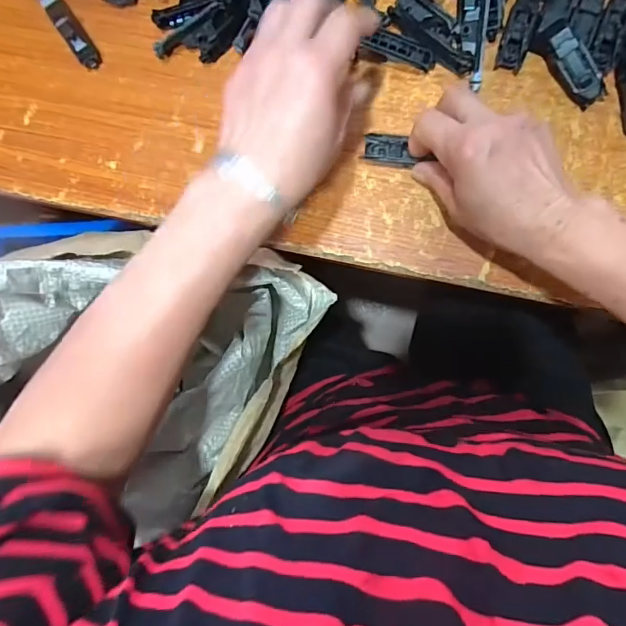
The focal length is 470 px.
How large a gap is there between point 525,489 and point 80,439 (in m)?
0.228

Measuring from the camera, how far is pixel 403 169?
0.375 metres

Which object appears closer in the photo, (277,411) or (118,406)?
(118,406)

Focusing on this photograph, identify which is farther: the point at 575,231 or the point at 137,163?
the point at 137,163

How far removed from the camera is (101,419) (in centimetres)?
26.2

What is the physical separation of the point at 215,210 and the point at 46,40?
0.299 metres

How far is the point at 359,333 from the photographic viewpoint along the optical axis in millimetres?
969

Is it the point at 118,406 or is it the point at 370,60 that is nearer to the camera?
the point at 118,406

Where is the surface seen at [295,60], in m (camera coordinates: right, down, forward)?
(-0.009, -0.144, 0.263)

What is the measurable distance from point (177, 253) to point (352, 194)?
0.170 metres

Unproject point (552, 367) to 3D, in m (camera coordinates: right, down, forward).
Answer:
(0.238, 0.054, 0.454)

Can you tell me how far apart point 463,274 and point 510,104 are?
14.5 centimetres

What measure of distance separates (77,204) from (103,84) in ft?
0.352

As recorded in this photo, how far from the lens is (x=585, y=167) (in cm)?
35.6

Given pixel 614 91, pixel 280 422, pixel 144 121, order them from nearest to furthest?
pixel 614 91
pixel 144 121
pixel 280 422

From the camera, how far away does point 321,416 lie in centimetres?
44.8

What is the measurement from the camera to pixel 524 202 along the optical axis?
28.4 centimetres

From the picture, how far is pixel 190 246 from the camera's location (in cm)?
27.0

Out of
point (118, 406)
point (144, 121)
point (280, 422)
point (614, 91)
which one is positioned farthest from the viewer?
point (280, 422)

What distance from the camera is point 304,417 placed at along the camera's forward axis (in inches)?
17.86

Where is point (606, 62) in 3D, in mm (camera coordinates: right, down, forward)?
(232, -198, 351)

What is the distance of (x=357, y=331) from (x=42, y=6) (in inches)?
28.18

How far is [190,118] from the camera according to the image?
404 millimetres
